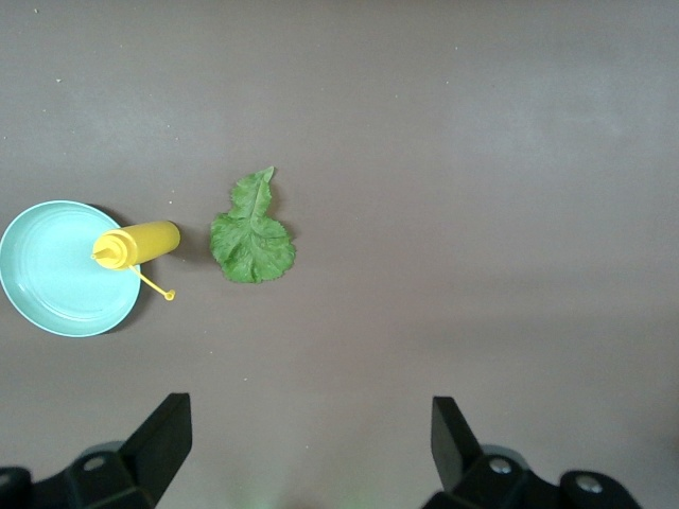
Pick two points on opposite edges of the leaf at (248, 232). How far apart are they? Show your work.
True size ≈ 14.4 cm
Edge pixels: (236, 184), (261, 281)
Size in the image = √((261 - 236)² + (281 - 184)²) = 100 px
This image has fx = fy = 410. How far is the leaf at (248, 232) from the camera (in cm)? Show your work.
Depth = focal length × true size / size in the image = 410 × 14.4 / 100 = 59.0 cm
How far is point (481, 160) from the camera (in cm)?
59.0
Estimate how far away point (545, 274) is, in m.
0.62
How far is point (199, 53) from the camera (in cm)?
55.7
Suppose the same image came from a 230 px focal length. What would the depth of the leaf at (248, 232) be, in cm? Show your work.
Depth = focal length × true size / size in the image = 230 × 14.4 / 100 = 33.1 cm
